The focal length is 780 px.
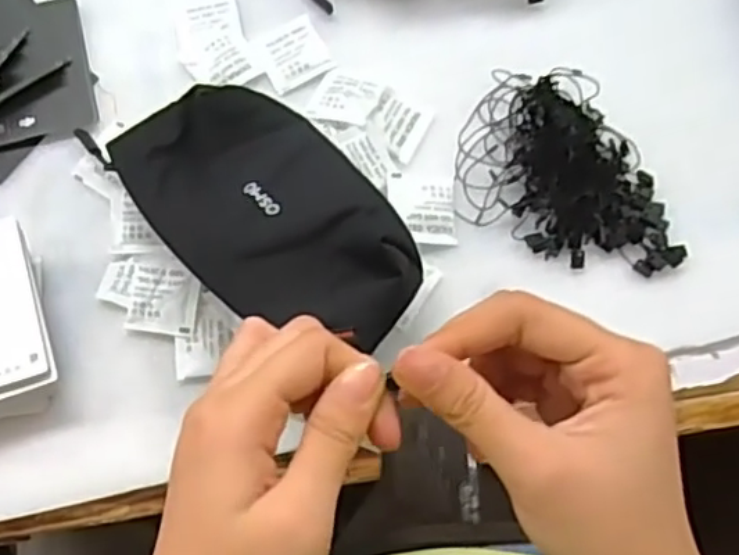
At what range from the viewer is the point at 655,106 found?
0.47m

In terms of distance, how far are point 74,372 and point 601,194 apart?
30.6cm

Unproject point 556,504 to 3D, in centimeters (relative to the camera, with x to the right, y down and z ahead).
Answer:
(5.7, 7.1, 24.4)

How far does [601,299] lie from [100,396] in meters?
0.28

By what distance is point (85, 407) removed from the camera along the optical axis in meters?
0.41

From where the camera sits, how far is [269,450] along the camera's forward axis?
242mm

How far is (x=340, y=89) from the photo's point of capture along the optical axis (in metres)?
0.46

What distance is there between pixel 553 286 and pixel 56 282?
0.928 feet

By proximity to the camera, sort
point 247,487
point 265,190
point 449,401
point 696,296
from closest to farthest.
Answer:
1. point 247,487
2. point 449,401
3. point 265,190
4. point 696,296

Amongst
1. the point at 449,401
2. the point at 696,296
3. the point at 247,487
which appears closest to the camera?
the point at 247,487

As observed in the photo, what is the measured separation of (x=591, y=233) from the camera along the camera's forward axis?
1.434 feet

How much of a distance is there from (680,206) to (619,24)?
12.2cm

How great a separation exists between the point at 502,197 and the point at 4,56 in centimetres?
30.1

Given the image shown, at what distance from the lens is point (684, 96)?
1.563 ft

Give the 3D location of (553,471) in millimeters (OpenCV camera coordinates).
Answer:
(56, 60, 244)

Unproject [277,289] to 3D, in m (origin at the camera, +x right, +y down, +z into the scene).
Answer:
(-0.045, 0.006, 0.367)

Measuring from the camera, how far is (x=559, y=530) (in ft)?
0.81

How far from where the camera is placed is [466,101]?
469 millimetres

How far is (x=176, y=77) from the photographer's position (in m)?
0.48

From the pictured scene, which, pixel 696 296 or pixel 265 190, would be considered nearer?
pixel 265 190

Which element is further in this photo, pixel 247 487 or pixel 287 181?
pixel 287 181

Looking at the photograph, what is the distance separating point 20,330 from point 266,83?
0.20 m

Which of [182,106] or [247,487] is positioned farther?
[182,106]
